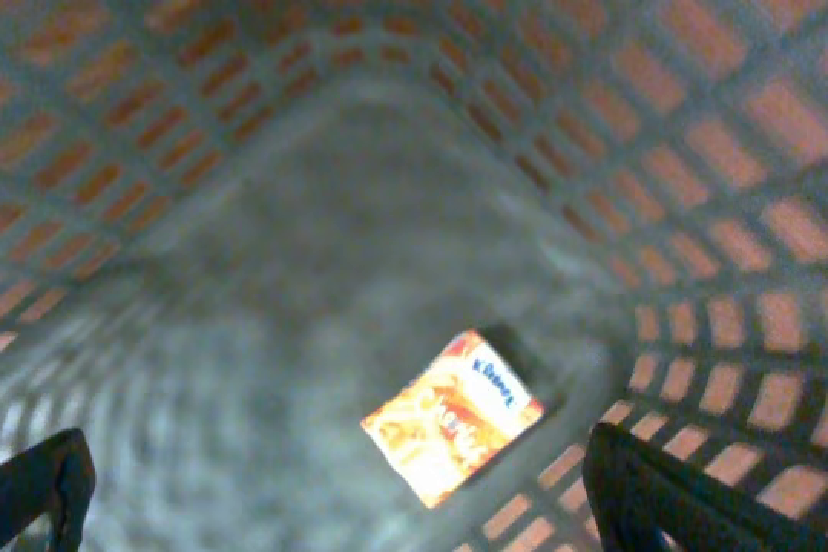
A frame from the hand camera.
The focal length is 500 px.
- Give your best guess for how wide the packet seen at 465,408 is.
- roughly 5.2cm
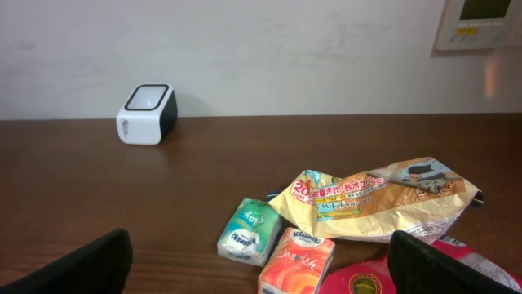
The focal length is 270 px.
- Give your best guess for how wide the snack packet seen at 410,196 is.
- roughly 6.7cm
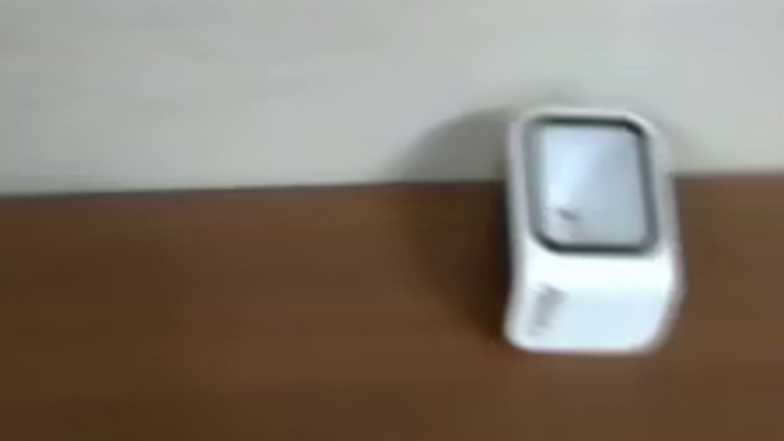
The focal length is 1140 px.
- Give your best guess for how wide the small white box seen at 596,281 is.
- roughly 9.5cm
